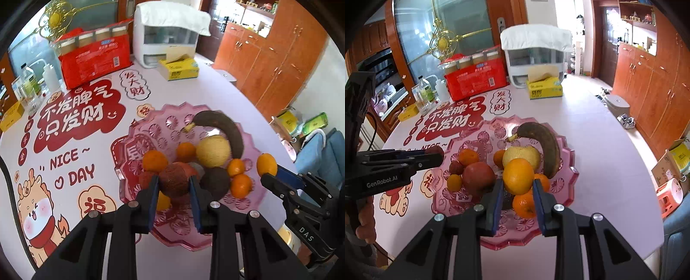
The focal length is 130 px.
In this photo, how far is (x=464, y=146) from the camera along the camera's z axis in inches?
11.64

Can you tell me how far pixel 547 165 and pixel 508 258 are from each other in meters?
0.185

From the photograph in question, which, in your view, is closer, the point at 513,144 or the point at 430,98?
the point at 513,144

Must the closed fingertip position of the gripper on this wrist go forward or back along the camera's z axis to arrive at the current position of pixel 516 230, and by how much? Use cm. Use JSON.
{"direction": "forward", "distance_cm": 3.8}

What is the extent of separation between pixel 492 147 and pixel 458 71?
439 millimetres

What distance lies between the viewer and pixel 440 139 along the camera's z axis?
0.407 metres

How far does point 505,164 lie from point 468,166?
2.91 inches

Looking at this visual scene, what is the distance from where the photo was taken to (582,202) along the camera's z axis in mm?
222

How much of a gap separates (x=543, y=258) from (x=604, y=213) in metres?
0.145

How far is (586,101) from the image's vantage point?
447mm

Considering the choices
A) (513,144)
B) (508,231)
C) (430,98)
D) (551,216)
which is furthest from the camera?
(430,98)

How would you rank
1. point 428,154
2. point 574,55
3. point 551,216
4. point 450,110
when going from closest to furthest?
point 551,216
point 428,154
point 450,110
point 574,55

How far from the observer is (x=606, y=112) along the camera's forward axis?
39.1 centimetres

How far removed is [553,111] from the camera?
0.420 meters

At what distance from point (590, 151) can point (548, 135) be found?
0.475 feet

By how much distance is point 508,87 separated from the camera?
594 mm

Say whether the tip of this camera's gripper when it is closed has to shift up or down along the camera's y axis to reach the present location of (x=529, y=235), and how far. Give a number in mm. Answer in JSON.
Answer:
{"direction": "down", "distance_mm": 76}

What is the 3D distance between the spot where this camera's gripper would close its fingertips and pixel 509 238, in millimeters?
90

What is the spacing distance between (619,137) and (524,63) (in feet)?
1.502

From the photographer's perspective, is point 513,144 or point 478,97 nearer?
point 513,144

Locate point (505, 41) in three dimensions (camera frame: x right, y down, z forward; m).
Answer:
(-0.047, -0.410, 0.379)

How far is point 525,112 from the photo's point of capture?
433mm

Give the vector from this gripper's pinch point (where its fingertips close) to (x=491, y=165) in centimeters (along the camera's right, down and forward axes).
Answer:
(-6.3, 0.4, 17.5)

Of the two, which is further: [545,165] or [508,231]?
[545,165]

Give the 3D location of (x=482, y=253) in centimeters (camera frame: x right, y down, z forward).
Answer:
(-6.6, 19.5, 17.9)

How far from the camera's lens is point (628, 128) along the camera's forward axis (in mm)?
1248

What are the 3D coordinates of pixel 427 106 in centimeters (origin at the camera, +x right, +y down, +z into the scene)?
(-49.6, -23.4, 57.3)
